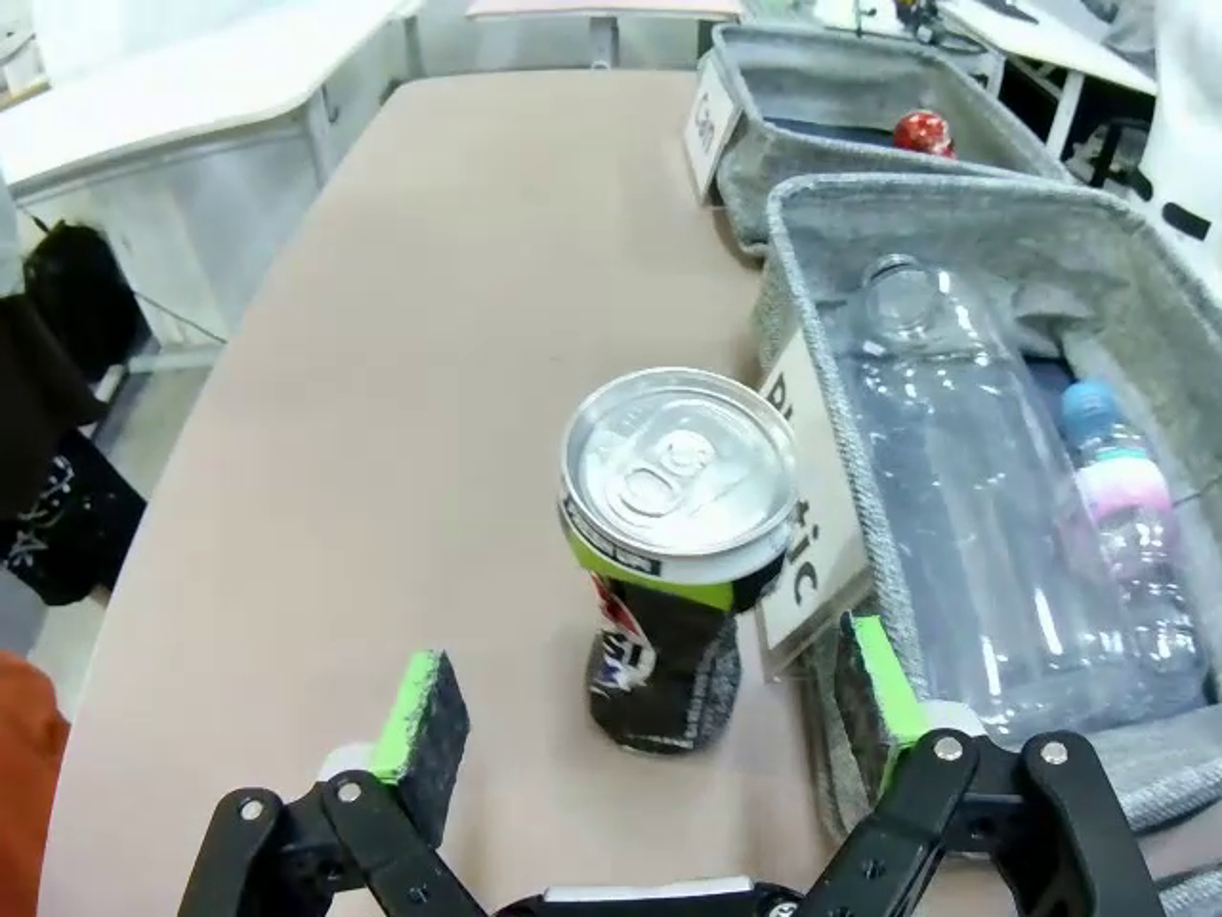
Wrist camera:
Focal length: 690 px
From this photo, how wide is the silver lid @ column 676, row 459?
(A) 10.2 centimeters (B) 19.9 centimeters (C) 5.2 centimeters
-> C
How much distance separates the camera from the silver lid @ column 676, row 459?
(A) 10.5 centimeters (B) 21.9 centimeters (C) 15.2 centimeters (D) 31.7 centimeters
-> C
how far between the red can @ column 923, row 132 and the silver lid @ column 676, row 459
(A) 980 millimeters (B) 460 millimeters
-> B
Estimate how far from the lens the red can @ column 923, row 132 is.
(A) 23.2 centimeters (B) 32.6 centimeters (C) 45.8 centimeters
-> C
